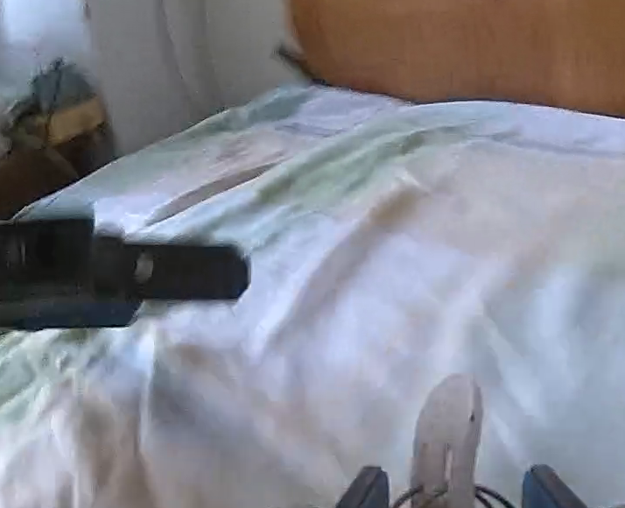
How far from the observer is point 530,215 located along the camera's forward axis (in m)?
0.34

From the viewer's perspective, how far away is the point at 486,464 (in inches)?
7.25

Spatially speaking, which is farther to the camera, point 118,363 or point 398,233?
point 398,233

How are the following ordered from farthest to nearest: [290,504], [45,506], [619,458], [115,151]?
[115,151] > [45,506] > [290,504] > [619,458]

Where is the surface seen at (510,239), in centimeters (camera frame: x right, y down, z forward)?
(9.8, -0.8, 31.6)

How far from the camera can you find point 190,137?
2.304 ft

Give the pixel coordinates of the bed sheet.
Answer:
(534, 253)

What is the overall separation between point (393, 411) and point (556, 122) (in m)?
0.35

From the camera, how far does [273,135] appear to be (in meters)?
0.63

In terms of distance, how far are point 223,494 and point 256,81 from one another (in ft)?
2.26

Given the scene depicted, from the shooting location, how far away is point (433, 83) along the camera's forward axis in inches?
23.97

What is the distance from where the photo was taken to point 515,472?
0.18m

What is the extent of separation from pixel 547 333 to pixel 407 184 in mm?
194

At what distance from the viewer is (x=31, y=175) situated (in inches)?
31.78

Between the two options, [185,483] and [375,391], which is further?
[375,391]

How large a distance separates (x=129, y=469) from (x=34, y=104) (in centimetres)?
74.0

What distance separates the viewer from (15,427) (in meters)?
0.27

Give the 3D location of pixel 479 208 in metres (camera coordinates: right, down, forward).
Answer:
(0.093, -0.026, 0.360)
